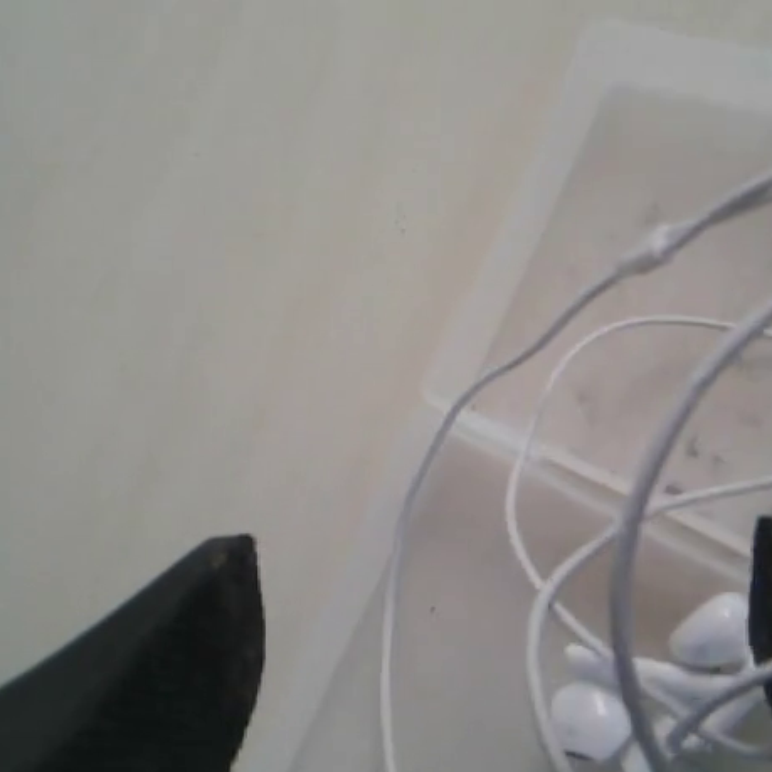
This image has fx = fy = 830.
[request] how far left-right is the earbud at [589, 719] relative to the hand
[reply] right 1.8 centimetres
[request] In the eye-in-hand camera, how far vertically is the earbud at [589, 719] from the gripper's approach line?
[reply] down 5.0 centimetres
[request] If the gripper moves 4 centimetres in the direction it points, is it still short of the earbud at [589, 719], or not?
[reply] no
